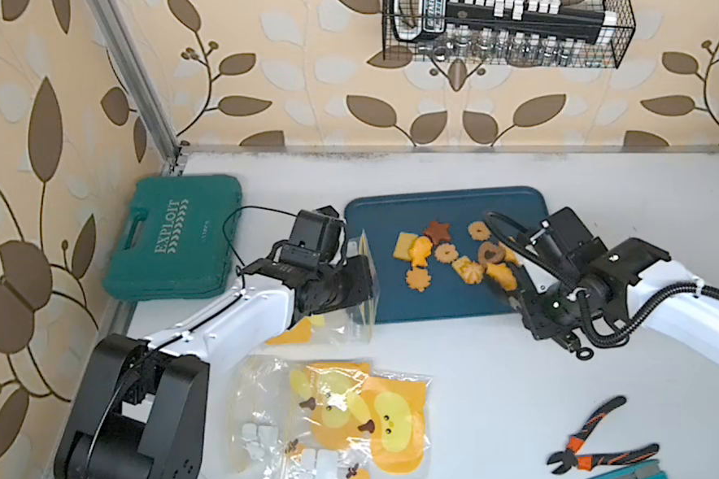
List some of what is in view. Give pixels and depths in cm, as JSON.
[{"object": "clear resealable duck bag", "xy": [349, 327], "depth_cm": 91.2}, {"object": "orange black pliers", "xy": [573, 457], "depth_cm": 83.6}, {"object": "green plastic tool case", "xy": [180, 232], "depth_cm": 103.6}, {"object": "stack of duck bags", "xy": [325, 430], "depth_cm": 85.4}]
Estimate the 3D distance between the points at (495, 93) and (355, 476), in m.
0.722
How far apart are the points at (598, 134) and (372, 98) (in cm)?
47.2
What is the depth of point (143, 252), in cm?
102.1
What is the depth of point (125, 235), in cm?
106.3
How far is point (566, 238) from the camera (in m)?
0.691
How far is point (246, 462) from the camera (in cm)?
82.0
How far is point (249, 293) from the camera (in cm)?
60.9
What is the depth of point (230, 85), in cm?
114.7
